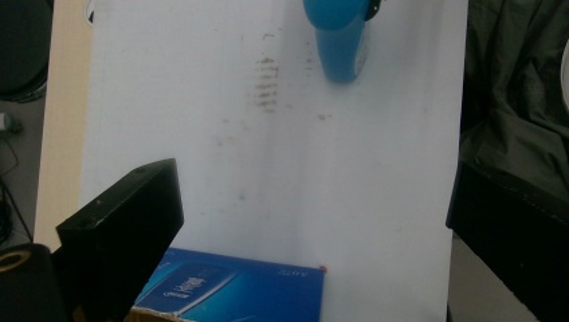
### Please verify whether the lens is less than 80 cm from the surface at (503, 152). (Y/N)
Y

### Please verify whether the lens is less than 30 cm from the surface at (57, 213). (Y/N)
N

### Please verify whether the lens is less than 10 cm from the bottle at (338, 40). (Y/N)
N

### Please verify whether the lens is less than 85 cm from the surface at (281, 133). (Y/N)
Y

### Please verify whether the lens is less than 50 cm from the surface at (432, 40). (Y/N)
Y

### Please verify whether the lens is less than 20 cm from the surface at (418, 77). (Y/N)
N

